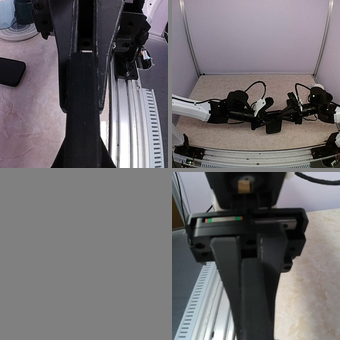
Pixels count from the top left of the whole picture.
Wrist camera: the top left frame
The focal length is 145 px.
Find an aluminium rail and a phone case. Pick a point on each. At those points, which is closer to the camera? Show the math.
Aluminium rail: at (129, 106), depth ≈ 32.9 cm
Phone case: at (82, 135), depth ≈ 4.4 cm
Depths: 4.4 < 32.9
Answer: phone case
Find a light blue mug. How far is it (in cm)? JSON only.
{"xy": [1, 9], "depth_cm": 37.7}
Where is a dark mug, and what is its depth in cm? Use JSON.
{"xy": [24, 8], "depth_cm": 42.2}
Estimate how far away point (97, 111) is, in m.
0.05
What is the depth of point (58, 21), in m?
0.09
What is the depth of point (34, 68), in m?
0.36
